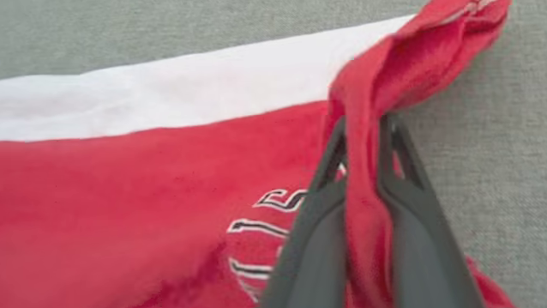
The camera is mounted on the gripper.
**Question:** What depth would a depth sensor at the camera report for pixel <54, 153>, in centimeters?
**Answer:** I'd estimate 18.8cm.

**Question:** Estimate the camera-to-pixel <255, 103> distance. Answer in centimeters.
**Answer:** Roughly 17.5cm from the viewpoint.

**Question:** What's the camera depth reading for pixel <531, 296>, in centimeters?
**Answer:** It's roughly 11.7cm from the lens.

